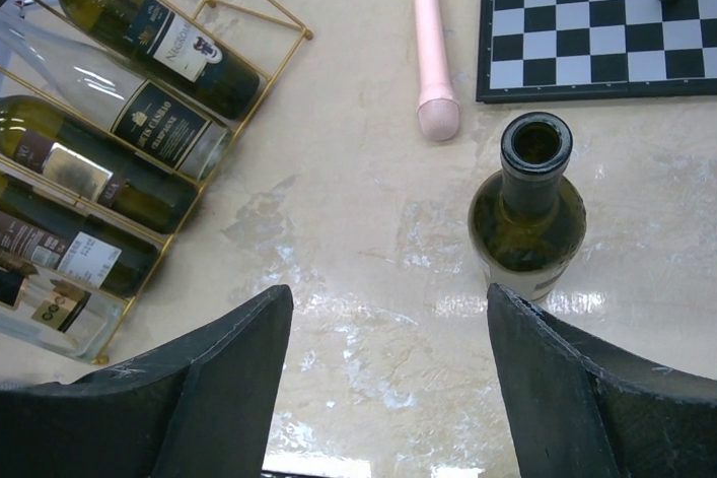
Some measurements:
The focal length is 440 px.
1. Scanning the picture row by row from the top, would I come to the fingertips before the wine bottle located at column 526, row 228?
No.
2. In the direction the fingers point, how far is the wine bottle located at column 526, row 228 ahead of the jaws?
9.5 centimetres.
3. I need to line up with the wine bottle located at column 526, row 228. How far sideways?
8.0 centimetres to the right.
